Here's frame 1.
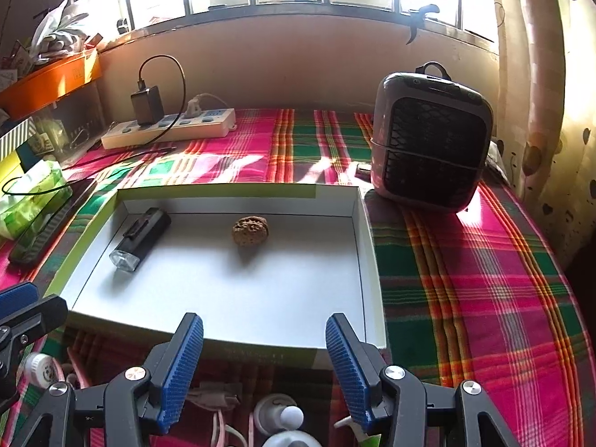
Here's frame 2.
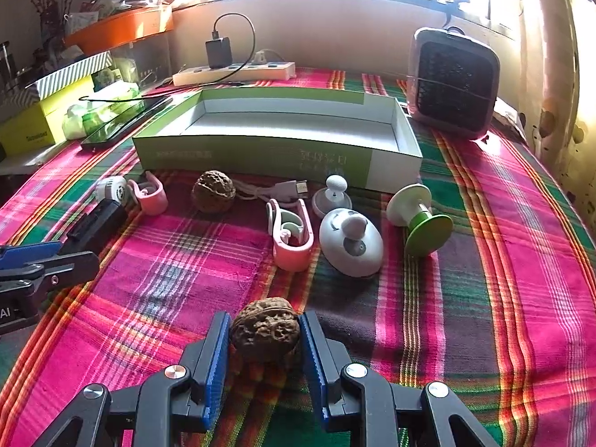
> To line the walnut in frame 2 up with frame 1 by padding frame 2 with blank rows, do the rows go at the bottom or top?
bottom
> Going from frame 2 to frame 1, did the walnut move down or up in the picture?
up
